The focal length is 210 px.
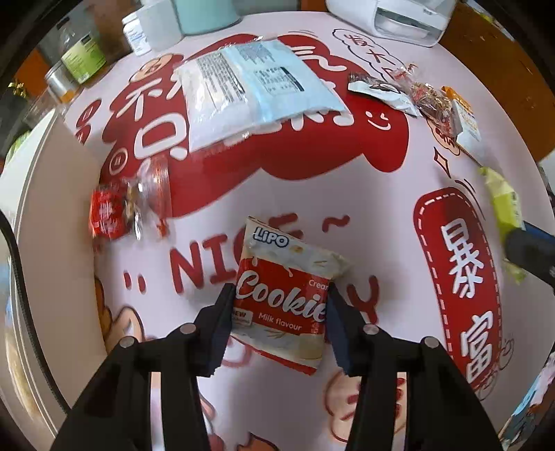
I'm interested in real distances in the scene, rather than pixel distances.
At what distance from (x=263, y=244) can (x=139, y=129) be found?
0.593 ft

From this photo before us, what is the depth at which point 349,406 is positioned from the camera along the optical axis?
105 mm

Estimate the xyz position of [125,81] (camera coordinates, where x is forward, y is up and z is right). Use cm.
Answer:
(20.2, 24.0, -23.4)

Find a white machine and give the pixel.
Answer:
(395,17)

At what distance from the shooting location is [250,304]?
10.7 centimetres

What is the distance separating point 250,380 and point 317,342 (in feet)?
0.174

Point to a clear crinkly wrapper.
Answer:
(149, 194)

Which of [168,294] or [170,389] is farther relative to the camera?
[168,294]

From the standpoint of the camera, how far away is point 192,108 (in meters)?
0.143

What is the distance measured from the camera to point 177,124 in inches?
6.47

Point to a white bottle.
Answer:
[137,31]

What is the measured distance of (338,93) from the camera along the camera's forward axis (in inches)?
6.77

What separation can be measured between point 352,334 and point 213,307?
0.063 m

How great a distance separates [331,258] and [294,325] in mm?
42

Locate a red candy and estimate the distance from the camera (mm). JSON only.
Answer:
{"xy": [105, 215], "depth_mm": 111}

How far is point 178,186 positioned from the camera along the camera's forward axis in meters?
0.146

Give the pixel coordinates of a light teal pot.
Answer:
(205, 13)

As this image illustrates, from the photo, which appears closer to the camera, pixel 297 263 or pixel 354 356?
pixel 354 356

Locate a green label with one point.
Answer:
[83, 56]

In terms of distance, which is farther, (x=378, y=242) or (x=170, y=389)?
(x=378, y=242)

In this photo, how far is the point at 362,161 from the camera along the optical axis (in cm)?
15.0

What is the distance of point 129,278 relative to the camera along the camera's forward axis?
0.129 m

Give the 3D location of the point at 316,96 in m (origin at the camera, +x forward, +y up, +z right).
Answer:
(0.146, 0.114, 0.033)
